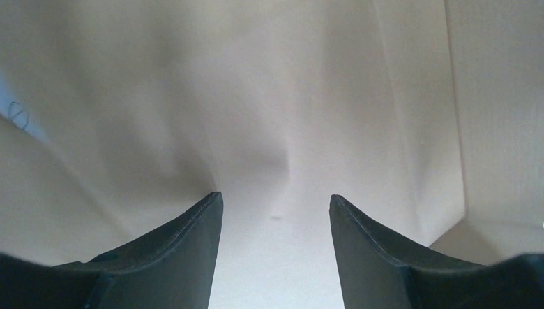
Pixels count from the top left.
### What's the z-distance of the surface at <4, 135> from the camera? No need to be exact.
Depth: 11 cm.

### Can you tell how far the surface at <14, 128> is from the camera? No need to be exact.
The camera is 11 cm from the surface at <14, 128>.

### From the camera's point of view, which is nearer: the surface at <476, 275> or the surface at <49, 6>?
The nearer one is the surface at <476, 275>.

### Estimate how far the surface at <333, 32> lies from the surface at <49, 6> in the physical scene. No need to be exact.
~12 cm

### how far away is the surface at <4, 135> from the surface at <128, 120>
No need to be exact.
About 4 cm, straight-line.

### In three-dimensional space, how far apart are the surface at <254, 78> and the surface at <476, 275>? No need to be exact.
Roughly 12 cm.

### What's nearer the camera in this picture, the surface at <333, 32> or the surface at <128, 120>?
Looks like the surface at <128, 120>.

